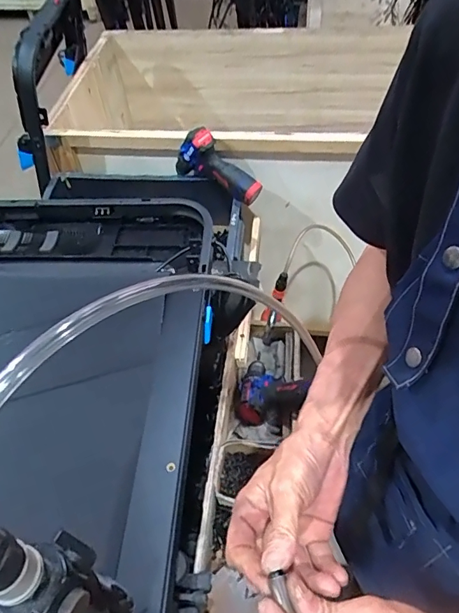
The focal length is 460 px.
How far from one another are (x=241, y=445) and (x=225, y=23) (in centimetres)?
137.3

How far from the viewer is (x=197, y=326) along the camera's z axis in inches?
25.71

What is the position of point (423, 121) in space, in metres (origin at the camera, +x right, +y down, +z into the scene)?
(0.125, -0.119, 0.296)

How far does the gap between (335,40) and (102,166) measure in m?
0.934

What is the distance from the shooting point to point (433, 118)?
11.41 inches

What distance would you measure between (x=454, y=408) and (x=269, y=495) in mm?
159

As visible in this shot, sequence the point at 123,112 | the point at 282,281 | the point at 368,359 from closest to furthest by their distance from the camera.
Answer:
the point at 368,359 < the point at 282,281 < the point at 123,112

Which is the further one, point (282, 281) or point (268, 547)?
point (282, 281)

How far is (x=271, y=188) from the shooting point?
46.19 inches

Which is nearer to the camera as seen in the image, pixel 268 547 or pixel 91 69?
pixel 268 547

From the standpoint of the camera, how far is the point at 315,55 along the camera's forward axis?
1540 mm

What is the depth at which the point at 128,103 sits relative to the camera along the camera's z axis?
5.518 ft

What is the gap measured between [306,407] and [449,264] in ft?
0.621

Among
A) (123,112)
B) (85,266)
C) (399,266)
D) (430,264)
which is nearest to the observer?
(430,264)

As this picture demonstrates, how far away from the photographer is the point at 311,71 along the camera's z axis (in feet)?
5.113

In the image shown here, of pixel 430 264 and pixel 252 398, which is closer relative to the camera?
pixel 430 264

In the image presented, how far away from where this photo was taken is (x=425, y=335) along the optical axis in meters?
0.321

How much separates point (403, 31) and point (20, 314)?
69.58 inches

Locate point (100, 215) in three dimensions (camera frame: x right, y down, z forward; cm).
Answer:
(-23.0, -16.2, 82.4)

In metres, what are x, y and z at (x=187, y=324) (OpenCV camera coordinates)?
(-0.058, 0.025, 0.643)

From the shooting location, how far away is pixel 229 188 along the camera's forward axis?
1029 millimetres

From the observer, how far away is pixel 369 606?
12.37 inches

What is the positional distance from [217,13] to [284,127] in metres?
0.416
